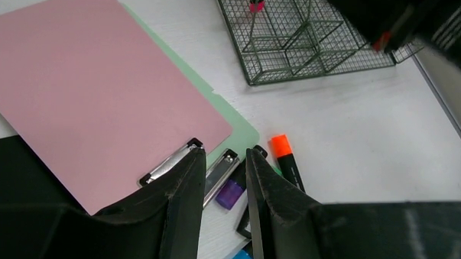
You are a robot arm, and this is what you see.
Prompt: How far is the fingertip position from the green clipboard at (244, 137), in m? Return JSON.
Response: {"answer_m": 0.304}

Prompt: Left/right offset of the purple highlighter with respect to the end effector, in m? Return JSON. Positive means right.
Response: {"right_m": 0.005}

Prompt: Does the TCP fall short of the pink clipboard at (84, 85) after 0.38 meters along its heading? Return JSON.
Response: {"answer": false}

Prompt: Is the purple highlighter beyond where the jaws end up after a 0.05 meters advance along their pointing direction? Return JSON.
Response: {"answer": true}

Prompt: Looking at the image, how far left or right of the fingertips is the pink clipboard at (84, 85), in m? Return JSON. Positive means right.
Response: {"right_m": -0.191}

